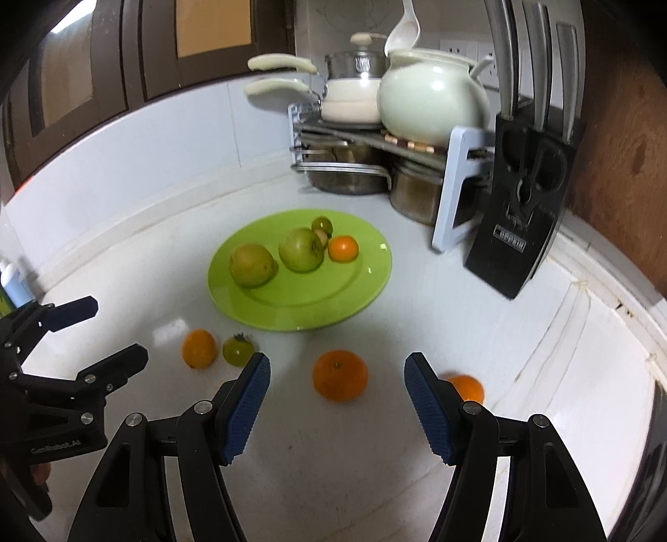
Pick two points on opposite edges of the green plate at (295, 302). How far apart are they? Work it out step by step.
True span: about 21.2 cm
Edge pixels: (208, 288), (390, 251)
Apparent span = sqrt((390 - 208)^2 + (288 - 251)^2) = 186 px
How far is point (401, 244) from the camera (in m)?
0.342
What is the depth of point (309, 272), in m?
0.296
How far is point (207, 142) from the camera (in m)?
0.412
